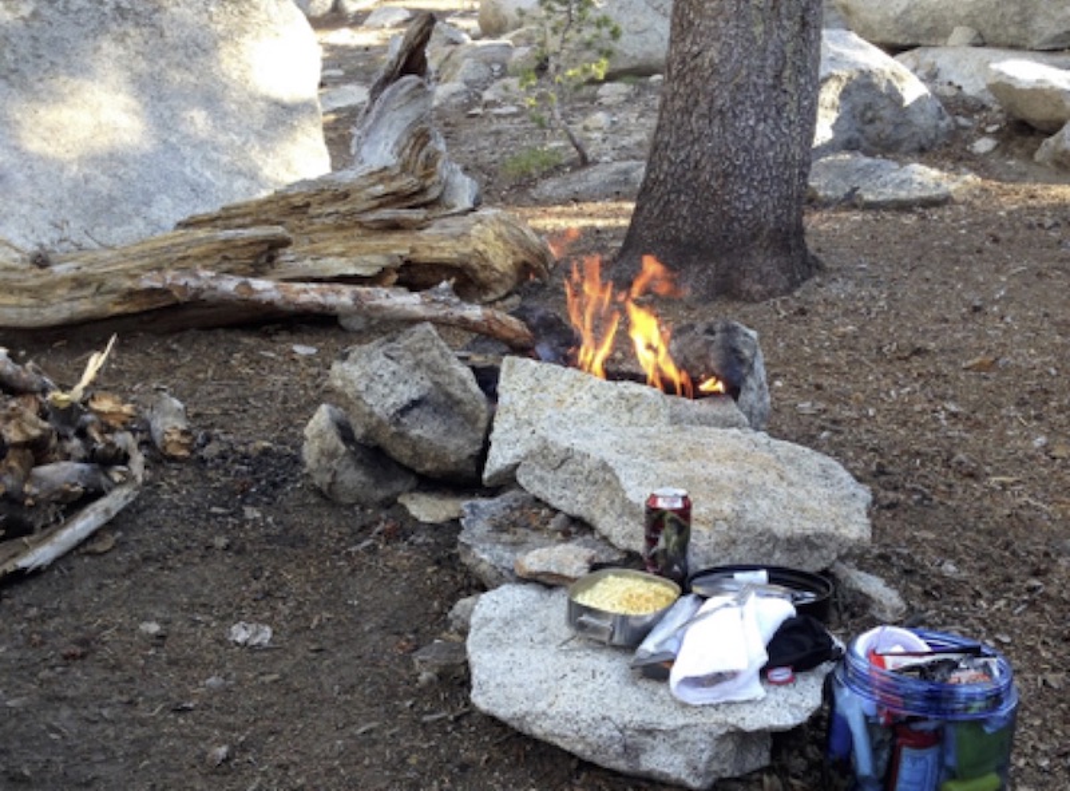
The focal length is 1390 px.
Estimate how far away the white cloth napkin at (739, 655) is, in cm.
354.3
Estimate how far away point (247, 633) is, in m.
4.527
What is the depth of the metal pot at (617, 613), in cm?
379.1
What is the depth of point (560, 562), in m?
4.242
